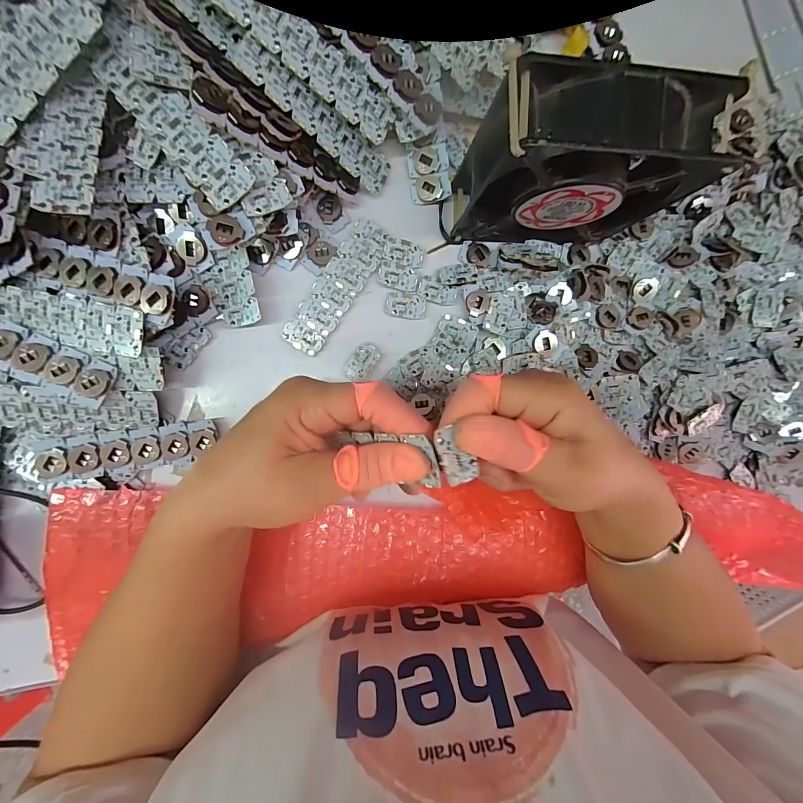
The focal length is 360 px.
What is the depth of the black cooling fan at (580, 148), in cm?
21.6
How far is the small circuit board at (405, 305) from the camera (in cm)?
27.2
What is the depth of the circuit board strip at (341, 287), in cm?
26.6
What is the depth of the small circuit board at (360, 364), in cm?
27.1
